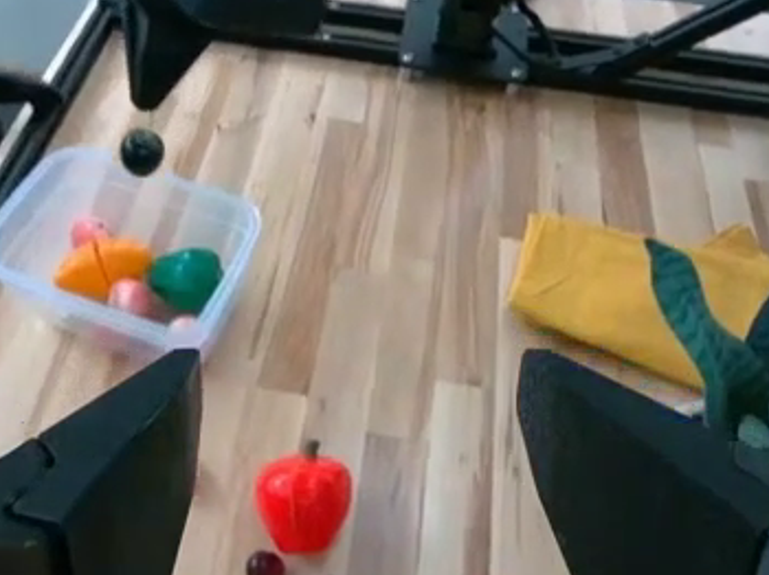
Give the along-axis distance from the fingertip plane to the tub at (20, 275). A rough figure will do. 35 centimeters
am i left of the tub at (20, 275)
Yes or no? no
